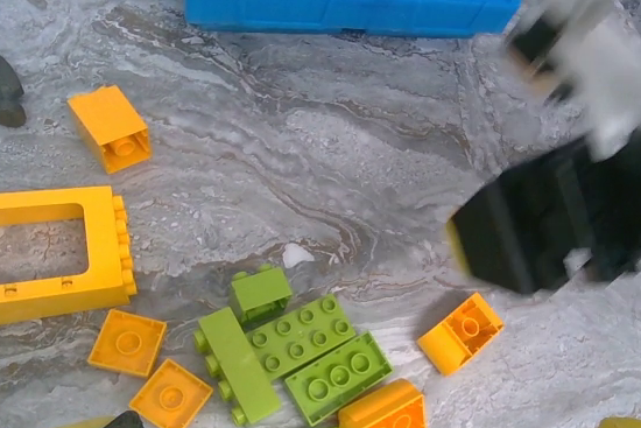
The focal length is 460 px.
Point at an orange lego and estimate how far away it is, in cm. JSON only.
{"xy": [473, 323], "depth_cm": 31.8}
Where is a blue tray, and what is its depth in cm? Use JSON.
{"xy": [378, 13], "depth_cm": 39.2}
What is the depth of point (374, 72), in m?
0.42
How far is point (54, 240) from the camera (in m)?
0.27
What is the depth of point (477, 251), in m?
0.24
